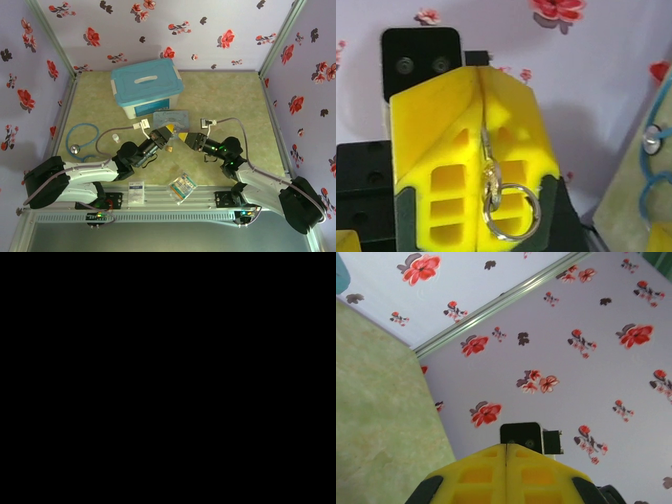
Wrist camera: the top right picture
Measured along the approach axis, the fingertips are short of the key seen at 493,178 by 2 cm.
